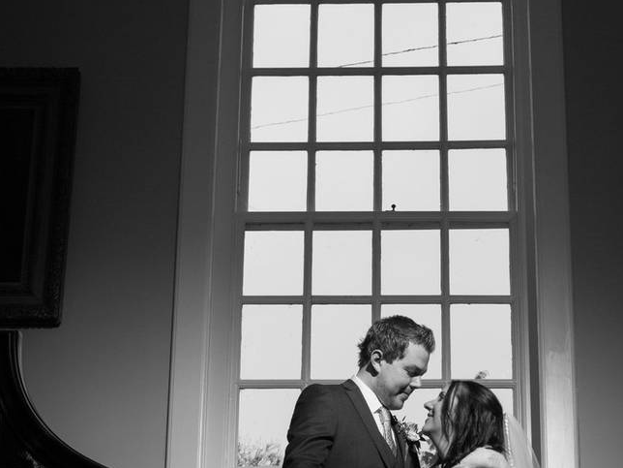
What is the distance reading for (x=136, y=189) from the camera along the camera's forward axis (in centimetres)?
651

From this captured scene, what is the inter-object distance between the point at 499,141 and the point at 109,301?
7.20 ft

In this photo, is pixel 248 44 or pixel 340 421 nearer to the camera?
pixel 340 421

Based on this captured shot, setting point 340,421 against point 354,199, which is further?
point 354,199

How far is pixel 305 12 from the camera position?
7.05 meters

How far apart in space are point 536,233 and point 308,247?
3.89ft

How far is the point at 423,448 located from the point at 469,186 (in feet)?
4.58

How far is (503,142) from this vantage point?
670 centimetres

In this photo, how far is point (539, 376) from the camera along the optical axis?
6166mm

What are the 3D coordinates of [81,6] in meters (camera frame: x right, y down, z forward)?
(-1.23, -1.22, 6.81)

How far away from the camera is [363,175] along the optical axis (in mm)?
6755

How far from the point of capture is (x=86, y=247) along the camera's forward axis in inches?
254

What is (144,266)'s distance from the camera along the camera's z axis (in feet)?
21.0

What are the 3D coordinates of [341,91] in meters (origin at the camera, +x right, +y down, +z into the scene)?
(0.17, -0.78, 6.89)

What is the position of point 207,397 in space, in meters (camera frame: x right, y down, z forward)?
(-0.51, 0.81, 6.31)

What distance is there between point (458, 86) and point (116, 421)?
8.30ft

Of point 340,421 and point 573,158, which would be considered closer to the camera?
point 340,421

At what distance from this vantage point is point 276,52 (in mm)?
6979

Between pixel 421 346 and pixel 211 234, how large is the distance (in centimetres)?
178

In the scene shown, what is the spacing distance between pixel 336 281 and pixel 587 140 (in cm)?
148

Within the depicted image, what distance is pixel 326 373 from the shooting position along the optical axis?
21.2 ft
